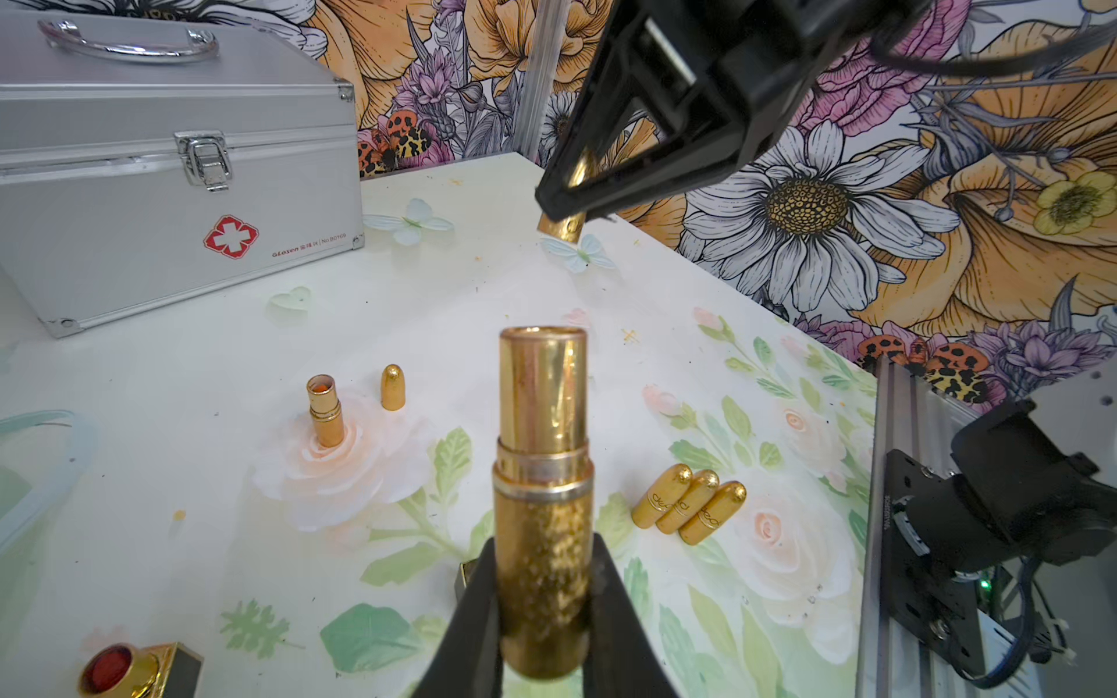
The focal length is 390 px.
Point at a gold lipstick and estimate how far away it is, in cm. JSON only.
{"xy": [541, 469], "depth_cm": 6.5}
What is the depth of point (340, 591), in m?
0.238
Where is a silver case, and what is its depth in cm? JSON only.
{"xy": [110, 216], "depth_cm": 28.3}
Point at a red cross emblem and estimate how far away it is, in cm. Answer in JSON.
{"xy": [230, 238], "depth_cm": 35.1}
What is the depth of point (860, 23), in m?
0.132
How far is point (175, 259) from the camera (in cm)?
32.8
